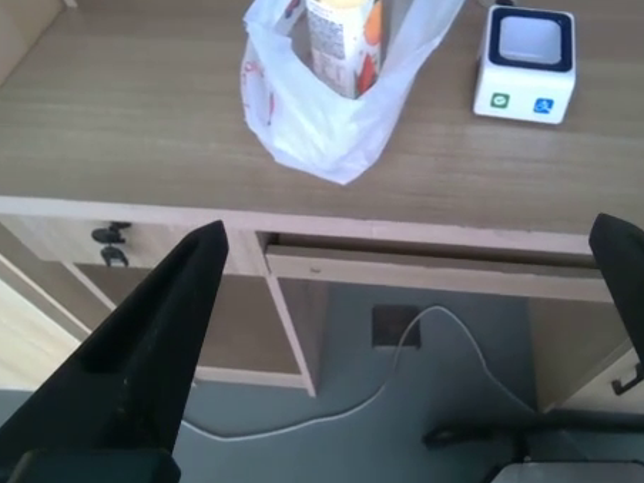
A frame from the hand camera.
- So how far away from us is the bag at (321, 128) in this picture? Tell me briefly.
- The camera is 0.375 m from the bag at (321, 128).
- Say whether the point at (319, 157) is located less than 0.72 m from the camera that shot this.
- Yep.
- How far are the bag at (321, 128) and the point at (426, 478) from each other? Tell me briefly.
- Around 0.823 m, point to point.
